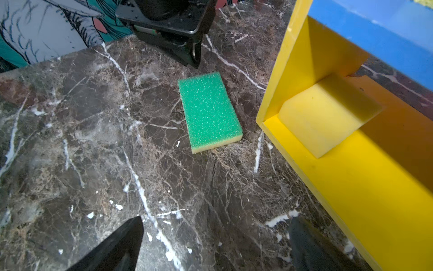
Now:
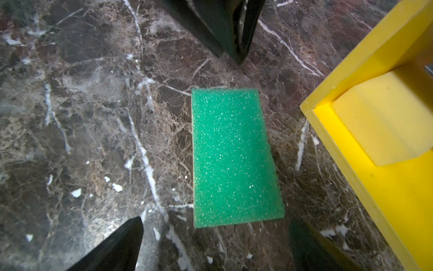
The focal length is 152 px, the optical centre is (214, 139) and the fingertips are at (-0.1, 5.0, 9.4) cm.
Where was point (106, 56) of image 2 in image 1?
[105, 110]
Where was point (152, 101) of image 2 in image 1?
[140, 138]
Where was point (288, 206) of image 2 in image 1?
[249, 202]
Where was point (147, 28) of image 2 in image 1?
[134, 82]
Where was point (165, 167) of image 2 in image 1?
[153, 186]
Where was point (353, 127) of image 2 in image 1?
[293, 131]
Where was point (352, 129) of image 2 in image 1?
[294, 132]
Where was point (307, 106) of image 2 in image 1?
[259, 120]
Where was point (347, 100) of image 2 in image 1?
[285, 111]
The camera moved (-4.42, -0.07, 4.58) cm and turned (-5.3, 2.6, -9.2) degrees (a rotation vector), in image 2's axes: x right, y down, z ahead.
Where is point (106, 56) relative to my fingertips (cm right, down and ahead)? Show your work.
In image 1: (105, 110)
Lens distortion: small, but non-square pixels can throw off triangulation
Estimated depth ≈ 17.9 cm
Right of the camera ≈ -12.8 cm
Down from the camera ≈ -9.2 cm
From the fingertips = (right, down, depth) - fingertips = (-12.8, -9.2, 17.9) - (-0.1, 5.0, 9.4) = (-12.7, -14.2, 8.5) cm
Between the fingers? no
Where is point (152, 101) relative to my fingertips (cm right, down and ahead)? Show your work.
In image 1: (140, 138)
Lens distortion: small
Corrected for the turn = (140, 138) rotated by (5.3, -2.6, 9.2) degrees = (133, 111)
Parallax in x = 133 - 152 = -19 px
Pixels from centre = 133 - 214 = -81 px
Depth = (focal length * move right - pixels from centre * move ahead) / parallax = (152 * (-4.42) - (-81) * 4.58) / (-19) = (-671.84 - (-370.98)) / (-19) = -300.86 / (-19) = 15.8 cm
Right of the camera ≈ -6.5 cm
Down from the camera ≈ -3.8 cm
From the fingertips = (right, down, depth) - fingertips = (-6.5, -3.8, 15.8) - (-0.1, 5.0, 9.4) = (-6.4, -8.8, 6.4) cm
Between the fingers? no
